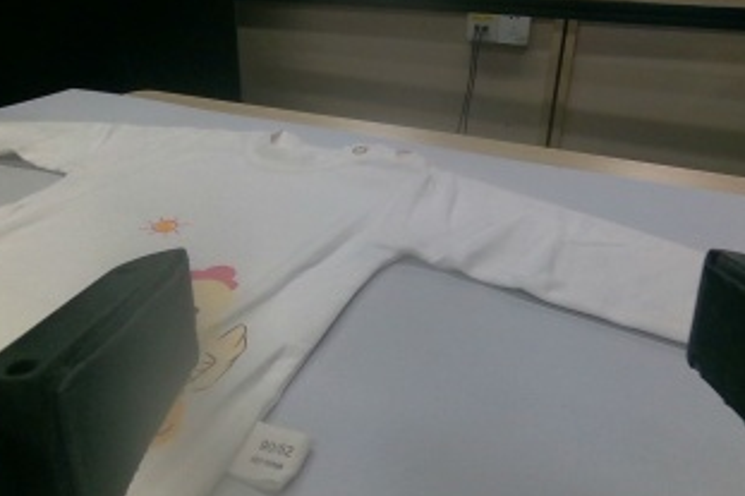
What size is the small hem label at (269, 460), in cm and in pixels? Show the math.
Physical span ≈ 2.2 cm
Endpoints: (256, 488), (285, 430)
Span in the image = √((285 − 256)² + (488 − 430)²) = 65 px
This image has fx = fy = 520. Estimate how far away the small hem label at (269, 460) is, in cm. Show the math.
Depth = focal length × physical span / span in the image = 520 × 2.2 / 65 = 17.6 cm
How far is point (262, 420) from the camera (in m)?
0.20
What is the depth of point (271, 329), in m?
0.24
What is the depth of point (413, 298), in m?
0.27
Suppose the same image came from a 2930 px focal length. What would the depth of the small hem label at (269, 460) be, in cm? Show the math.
Depth = focal length × physical span / span in the image = 2930 × 2.2 / 65 = 99.2 cm
